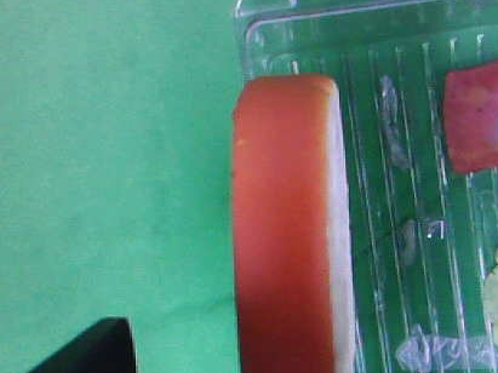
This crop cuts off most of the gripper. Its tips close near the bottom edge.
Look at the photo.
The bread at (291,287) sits 0.7 in from the gripper's fingertips.
